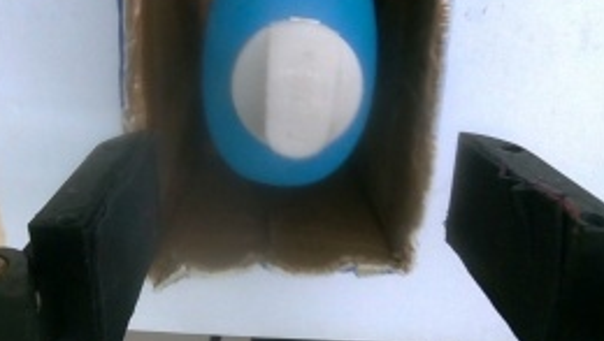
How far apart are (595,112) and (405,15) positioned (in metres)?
0.23

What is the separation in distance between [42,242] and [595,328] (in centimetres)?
8.3

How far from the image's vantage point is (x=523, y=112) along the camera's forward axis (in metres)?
0.33

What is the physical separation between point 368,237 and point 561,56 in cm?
21.3

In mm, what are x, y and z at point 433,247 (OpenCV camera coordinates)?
(89, 52, 362)

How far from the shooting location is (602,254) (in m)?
0.08

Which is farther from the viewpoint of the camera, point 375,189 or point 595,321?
point 375,189

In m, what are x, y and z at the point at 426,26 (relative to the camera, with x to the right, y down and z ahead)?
(0.037, -0.044, 0.154)

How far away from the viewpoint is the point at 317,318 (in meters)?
0.37

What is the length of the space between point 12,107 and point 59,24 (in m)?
0.07

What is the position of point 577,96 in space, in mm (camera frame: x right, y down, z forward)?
(175, -48, 335)

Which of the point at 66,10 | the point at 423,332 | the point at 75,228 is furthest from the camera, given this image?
the point at 423,332

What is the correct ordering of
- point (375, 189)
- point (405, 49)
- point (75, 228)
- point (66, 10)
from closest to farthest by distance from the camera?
point (75, 228), point (405, 49), point (375, 189), point (66, 10)

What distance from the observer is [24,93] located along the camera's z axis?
0.32 metres

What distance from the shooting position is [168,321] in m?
0.36

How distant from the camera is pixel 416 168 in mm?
166

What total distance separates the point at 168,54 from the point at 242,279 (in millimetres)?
203

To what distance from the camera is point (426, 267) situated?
368 millimetres

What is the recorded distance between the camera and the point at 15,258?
6.9 centimetres

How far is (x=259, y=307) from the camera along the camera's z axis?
0.36 metres

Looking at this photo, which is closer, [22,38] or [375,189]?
[375,189]

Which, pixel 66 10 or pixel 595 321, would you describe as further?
pixel 66 10

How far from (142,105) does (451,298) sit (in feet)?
0.96
